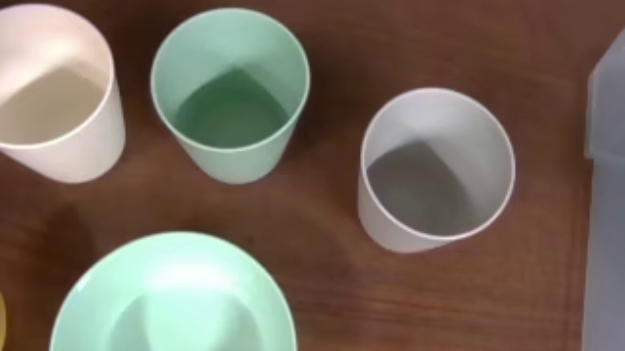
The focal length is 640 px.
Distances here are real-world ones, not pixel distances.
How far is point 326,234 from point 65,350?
0.157 m

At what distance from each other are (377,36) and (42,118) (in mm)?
215

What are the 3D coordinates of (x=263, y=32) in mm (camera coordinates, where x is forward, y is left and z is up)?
(340, 25, 74)

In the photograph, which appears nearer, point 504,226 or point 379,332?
point 379,332

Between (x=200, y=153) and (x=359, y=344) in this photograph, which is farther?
(x=359, y=344)

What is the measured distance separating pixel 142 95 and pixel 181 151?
1.79 inches

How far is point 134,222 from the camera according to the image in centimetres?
37.8

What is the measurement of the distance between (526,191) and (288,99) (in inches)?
6.34

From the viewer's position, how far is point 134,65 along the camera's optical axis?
0.412 metres

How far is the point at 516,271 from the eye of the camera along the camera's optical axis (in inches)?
15.02

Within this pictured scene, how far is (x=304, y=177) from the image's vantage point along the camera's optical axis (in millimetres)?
393

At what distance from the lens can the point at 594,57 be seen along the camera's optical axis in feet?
1.432

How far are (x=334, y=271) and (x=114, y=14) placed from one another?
0.716ft

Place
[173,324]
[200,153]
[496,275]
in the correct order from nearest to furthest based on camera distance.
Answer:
1. [200,153]
2. [173,324]
3. [496,275]

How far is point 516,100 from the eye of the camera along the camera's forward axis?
42.0cm

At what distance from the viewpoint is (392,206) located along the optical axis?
385 mm

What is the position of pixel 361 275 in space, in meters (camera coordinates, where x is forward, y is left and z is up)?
(0.375, -0.029, -0.060)

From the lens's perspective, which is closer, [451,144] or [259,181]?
[451,144]

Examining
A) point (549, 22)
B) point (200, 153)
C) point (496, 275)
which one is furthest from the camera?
point (549, 22)

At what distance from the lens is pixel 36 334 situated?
1.160 ft

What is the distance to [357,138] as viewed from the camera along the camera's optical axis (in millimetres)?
405

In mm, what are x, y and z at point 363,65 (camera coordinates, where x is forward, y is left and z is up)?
(421, -34, 71)
